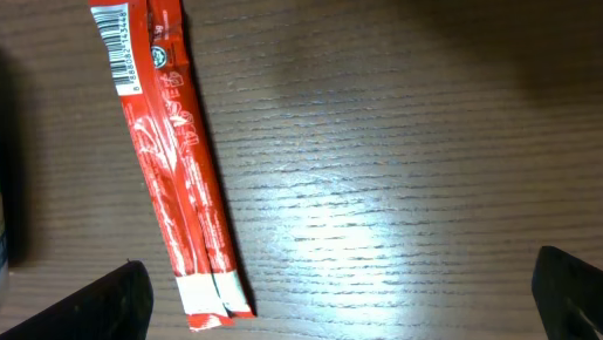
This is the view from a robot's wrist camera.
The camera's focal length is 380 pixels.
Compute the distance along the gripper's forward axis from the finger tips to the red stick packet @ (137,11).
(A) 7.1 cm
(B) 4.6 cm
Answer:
A
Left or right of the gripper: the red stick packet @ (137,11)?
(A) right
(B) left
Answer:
B
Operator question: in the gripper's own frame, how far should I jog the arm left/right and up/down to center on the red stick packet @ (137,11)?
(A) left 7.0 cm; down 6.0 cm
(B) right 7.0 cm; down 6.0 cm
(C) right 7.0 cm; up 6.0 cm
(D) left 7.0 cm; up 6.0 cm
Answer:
D
